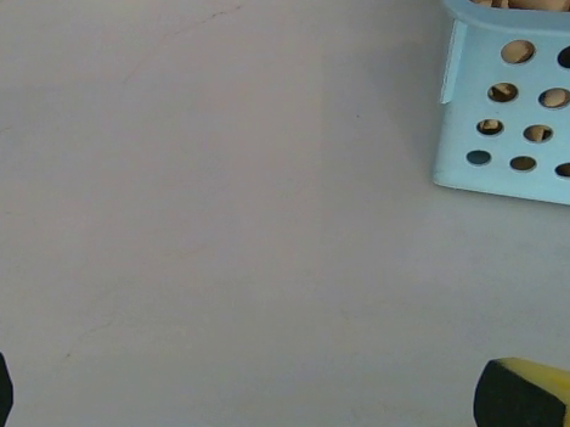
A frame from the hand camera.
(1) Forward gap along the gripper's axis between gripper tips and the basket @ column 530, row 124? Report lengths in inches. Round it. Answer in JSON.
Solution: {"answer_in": 3}
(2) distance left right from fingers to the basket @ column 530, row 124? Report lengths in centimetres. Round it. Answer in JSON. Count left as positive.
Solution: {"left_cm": -10}
